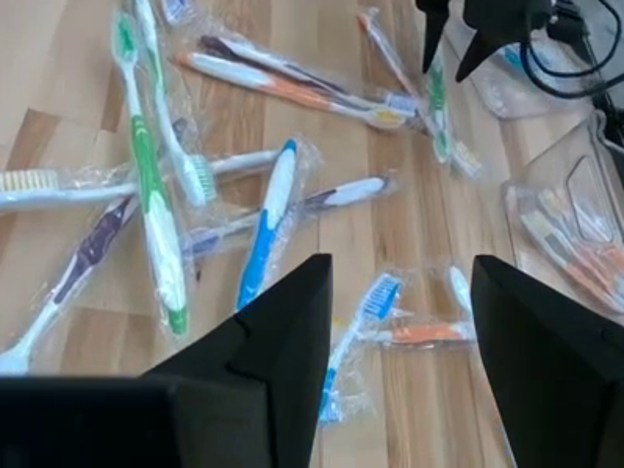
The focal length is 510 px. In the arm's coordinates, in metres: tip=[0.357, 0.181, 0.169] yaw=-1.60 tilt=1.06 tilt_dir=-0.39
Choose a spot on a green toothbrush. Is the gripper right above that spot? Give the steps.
Green toothbrush: pixel (437, 116)
Going straight down, the gripper lands at: (167, 412)
Error right in the image ≈ 0.178 m
Error up in the image ≈ 0.260 m
Image right, in the arm's axes = (cos(yaw), sin(yaw)) = (cos(-1.60), sin(-1.60)) = (-0.029, -1.000)
Image up, in the arm's axes = (-sin(yaw), cos(yaw)) = (1.000, -0.029)
Move = error right × image right + error up × image up = 0.178 × (-0.029, -1.000) + 0.260 × (1.000, -0.029) = (0.255, -0.186) m
Target = tip + move = (0.357, 0.181) + (0.255, -0.186) = (0.612, -0.005) m
Length of the move = √(0.255² + (-0.186)²) = 0.316 m
Lined up (within 0.02 m)? 0.316 ≥ 0.02, so no
